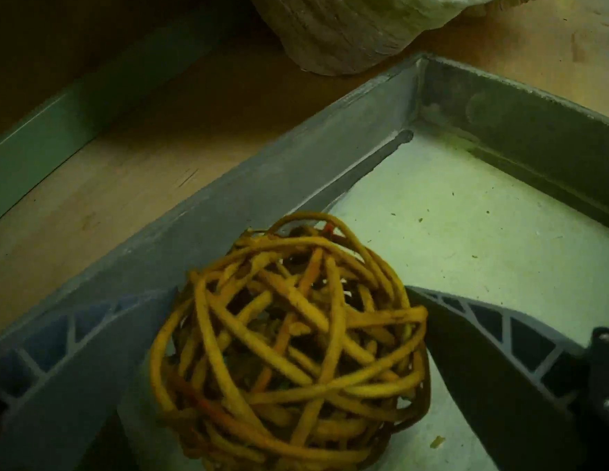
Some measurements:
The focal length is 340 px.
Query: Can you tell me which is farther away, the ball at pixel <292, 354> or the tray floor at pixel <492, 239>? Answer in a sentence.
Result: The tray floor, it's more distant.
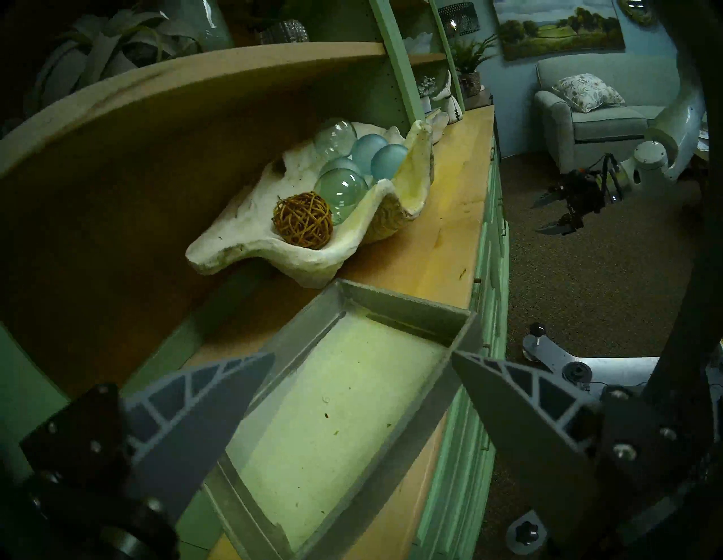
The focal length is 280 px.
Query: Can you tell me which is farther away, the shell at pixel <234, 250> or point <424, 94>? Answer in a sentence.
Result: Point <424, 94>, it's more distant.
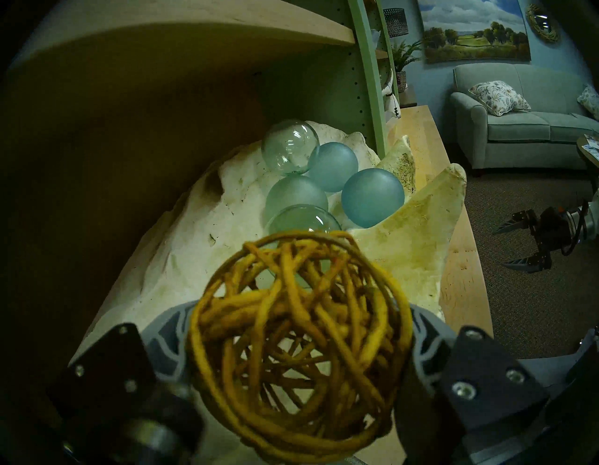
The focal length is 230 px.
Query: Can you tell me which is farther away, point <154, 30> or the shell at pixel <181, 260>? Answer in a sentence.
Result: The shell at pixel <181, 260>, it's more distant.
